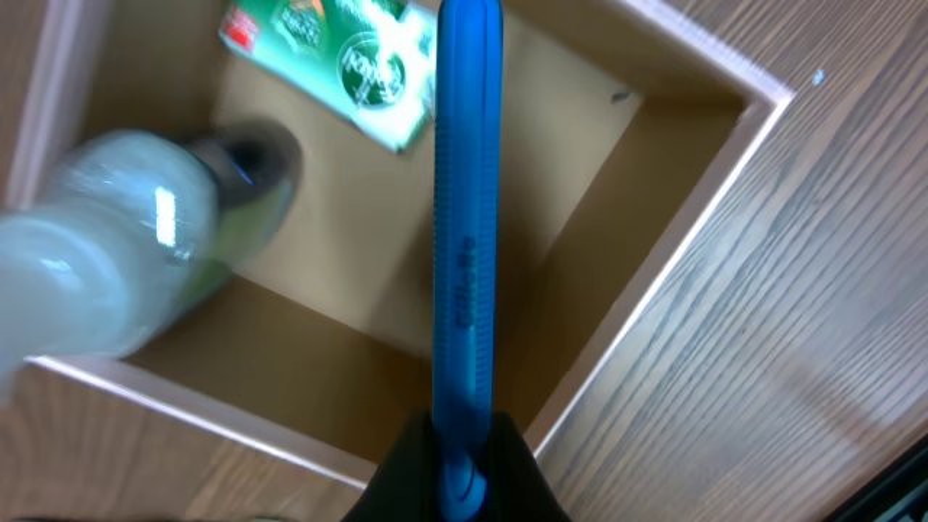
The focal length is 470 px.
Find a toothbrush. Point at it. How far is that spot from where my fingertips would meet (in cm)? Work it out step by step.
Where the fingertips would meet: at (461, 429), depth ≈ 9.5 cm
Toothbrush: at (469, 89), depth ≈ 7.3 cm
Forward = object depth - fingertip depth = 7.3 - 9.5 = -2.2 cm
Right of the fingertips ≈ 0.1 cm
Down from the fingertips ≈ -6.1 cm
Distance = sqrt(forward^2 + right^2 + down^2) = sqrt((-2.2)^2 + 0.1^2 + (-6.1)^2) = 6.5 cm
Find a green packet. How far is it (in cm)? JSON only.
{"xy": [350, 48], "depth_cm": 19.5}
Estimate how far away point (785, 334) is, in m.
0.280
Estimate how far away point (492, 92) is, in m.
0.075
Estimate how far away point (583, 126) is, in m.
0.236
